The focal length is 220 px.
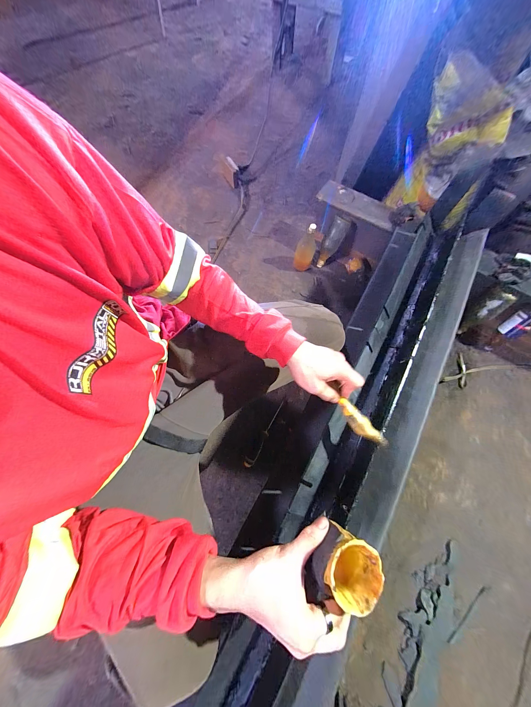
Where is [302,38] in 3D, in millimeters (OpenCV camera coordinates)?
(214, -1825, 1294)

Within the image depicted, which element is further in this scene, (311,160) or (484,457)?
(311,160)

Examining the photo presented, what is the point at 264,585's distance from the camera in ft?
0.768

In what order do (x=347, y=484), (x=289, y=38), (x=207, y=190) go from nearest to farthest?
(x=347, y=484)
(x=207, y=190)
(x=289, y=38)

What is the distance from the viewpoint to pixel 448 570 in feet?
1.926

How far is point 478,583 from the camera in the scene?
585 mm

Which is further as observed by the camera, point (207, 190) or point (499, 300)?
point (207, 190)

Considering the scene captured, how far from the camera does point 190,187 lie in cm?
102.9

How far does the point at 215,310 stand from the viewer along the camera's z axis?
1.085ft

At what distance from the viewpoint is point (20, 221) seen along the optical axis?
0.141 meters

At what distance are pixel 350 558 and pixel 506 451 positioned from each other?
29.77 inches

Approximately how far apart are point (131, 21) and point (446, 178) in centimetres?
244.3

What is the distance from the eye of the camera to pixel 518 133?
82.0cm

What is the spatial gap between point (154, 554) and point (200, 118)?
5.631 feet

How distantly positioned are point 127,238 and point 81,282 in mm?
68

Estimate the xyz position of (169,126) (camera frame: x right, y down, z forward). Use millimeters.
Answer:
(-504, -1189, 1172)

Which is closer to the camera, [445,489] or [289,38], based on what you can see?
[445,489]

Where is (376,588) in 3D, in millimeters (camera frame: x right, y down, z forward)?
(114, 242, 231)

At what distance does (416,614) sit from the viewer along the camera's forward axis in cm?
55.8

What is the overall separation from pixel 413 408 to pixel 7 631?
1.949 feet

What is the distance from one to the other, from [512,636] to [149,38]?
3.238 meters

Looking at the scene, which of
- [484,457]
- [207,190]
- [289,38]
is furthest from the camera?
[289,38]

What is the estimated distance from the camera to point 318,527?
0.265 meters
